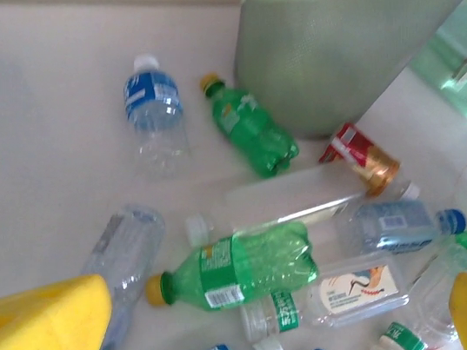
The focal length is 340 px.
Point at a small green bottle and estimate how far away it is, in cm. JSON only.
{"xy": [256, 130], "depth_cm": 40.9}
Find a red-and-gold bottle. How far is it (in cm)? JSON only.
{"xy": [365, 156], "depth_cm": 42.2}
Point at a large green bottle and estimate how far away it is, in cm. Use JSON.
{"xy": [243, 274], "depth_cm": 30.0}
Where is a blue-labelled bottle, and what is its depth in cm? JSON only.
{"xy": [155, 113], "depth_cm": 39.2}
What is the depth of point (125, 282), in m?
0.298
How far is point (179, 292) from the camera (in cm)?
31.4
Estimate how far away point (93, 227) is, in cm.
35.6
